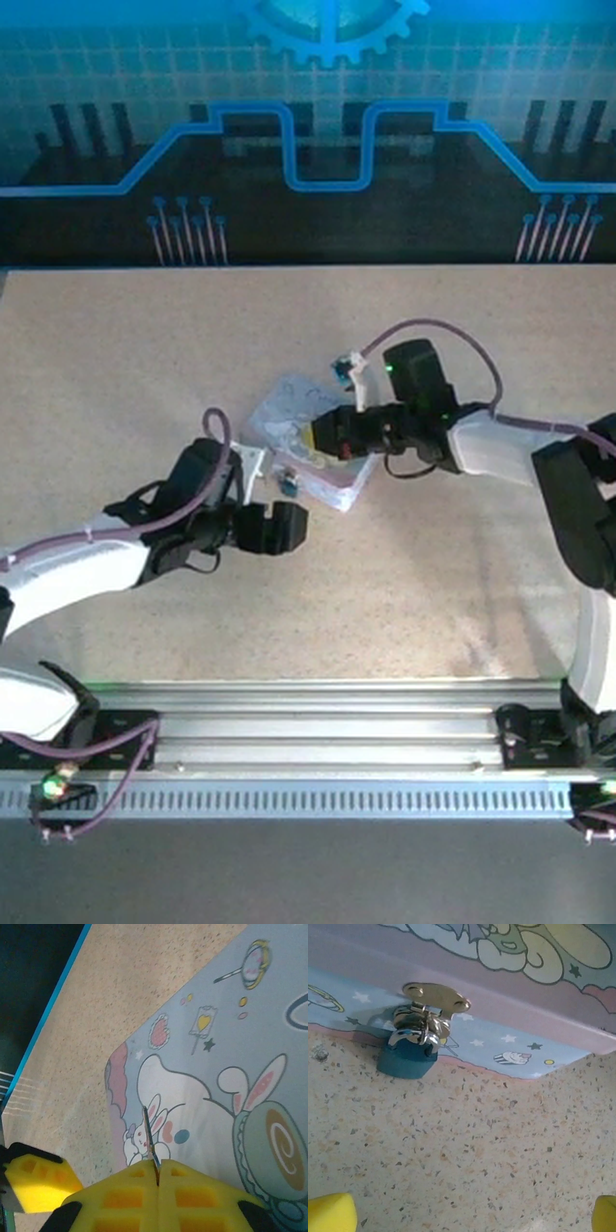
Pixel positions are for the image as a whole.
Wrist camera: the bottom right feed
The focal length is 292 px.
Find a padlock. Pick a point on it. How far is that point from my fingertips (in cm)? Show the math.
Where the fingertips would meet: pixel (473, 1209), depth ≈ 9.3 cm
Padlock: pixel (407, 1058), depth ≈ 13.0 cm
Forward = object depth − fingertip depth = 13.0 − 9.3 = 3.7 cm
Right of the fingertips ≈ -2.9 cm
Down from the fingertips ≈ -5.4 cm
Straight-line distance = √(forward² + right² + down²) = √(3.7² + (-2.9)² + (-5.4)²) = 7.2 cm
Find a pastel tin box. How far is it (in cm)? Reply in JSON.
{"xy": [544, 991], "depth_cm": 10.0}
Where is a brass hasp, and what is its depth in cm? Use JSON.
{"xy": [436, 998], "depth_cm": 9.8}
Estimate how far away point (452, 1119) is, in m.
0.16
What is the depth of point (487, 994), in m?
0.09
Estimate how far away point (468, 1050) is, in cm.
14.4
